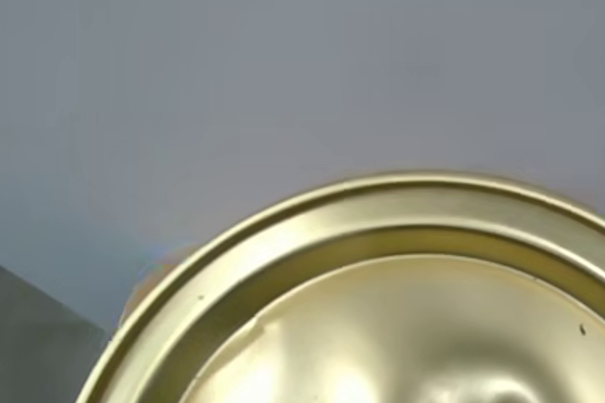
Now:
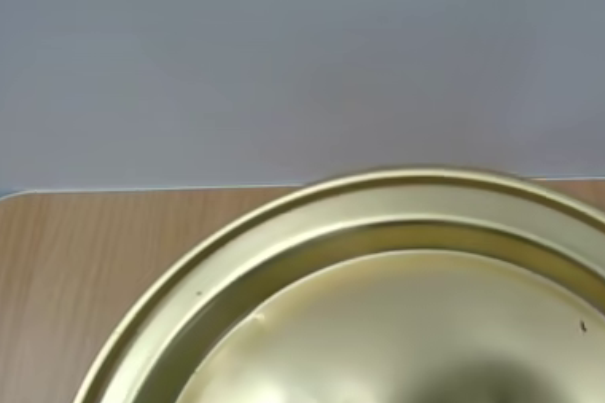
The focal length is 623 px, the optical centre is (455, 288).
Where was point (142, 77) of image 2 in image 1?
[293, 167]
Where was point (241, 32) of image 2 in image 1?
[358, 135]
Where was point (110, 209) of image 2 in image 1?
hidden
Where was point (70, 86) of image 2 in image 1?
[248, 175]
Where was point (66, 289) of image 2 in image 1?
hidden
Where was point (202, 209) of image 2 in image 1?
hidden
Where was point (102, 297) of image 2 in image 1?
hidden
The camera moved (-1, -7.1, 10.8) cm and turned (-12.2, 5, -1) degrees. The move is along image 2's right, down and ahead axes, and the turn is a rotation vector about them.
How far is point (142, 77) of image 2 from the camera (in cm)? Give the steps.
In image 1: (293, 167)
Lens distortion: small
With the camera's turn undone = (293, 167) rotated by (12.2, -5, 1) degrees = (223, 12)
Disparity in x = 223 - 142 = 81 px
Pixels from centre = 223 - 455 = -232 px
Depth = (focal length · move right - pixels from centre · move ahead) / disparity = (623 · (-1) - (-232) · 10.8) / 81 = (-623 - (-2505.6)) / 81 = 1882.6 / 81 = 23.2 cm
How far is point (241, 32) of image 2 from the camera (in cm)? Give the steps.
In image 1: (358, 135)
Lens distortion: small
With the camera's turn undone = (358, 135) rotated by (12.2, -5, 1) degrees = (295, -23)
Disparity in y = -23 - 32 = -55 px
Pixels from centre = -23 - 288 = -311 px
Depth = (focal length · move down - pixels from centre · move ahead) / disparity = (623 · (-7.1) - (-311) · 10.8) / (-55) = (-4423.3 - (-3358.8)) / (-55) = -1064.5 / (-55) = 19.4 cm
